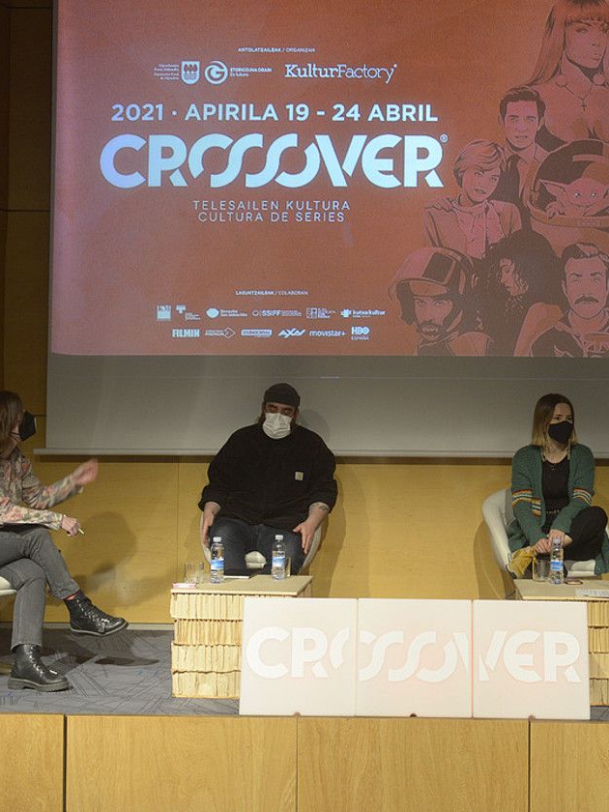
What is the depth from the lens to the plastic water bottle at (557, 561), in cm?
410.2
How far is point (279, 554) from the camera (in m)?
4.21
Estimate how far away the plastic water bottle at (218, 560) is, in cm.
403.9
